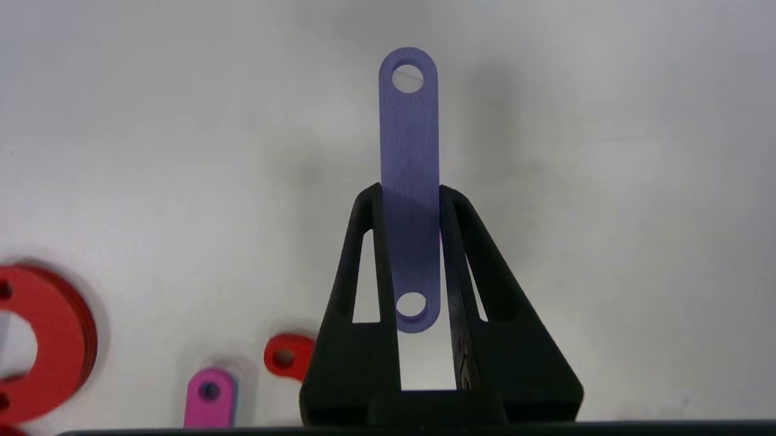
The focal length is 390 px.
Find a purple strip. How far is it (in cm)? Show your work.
Pixel: (408, 109)
Edges: (382, 190), (438, 189)
Size in the image = sqrt((438 - 382)**2 + (190 - 189)**2) = 56 px
Physical size ~ 1.7 cm
Distance = focal length * physical size / size in the image = 390 * 1.7 / 56 = 11.8 cm
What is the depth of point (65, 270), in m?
0.177
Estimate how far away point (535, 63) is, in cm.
18.0
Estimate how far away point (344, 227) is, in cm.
18.0
